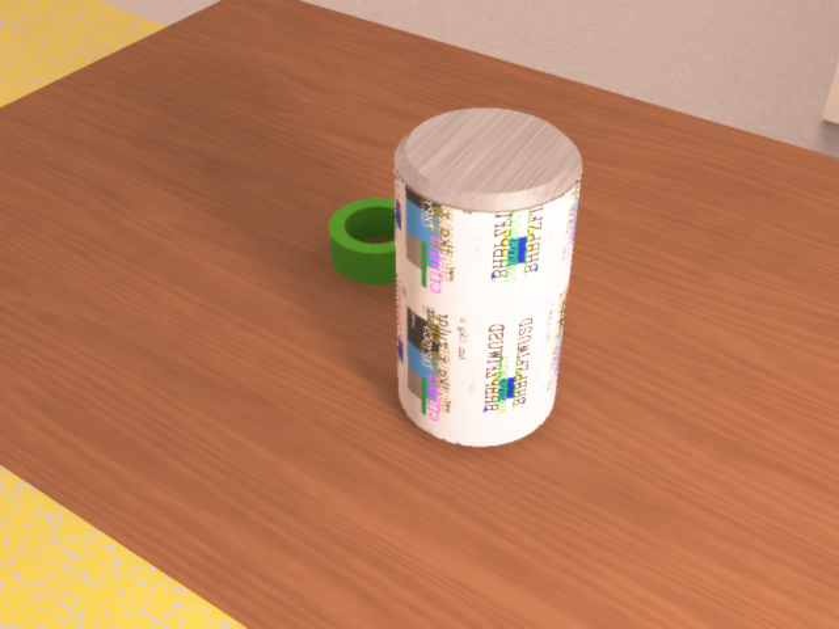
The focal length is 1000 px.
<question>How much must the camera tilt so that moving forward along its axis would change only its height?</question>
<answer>50°</answer>
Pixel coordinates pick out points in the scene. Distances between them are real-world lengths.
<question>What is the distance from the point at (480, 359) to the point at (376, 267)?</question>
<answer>12.5 cm</answer>
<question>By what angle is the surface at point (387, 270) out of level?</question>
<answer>90°</answer>
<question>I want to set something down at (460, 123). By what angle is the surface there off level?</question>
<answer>0°</answer>
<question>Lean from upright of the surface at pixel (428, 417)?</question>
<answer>0°</answer>
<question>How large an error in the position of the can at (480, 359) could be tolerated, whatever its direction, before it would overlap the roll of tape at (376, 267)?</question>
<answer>5.4 cm</answer>
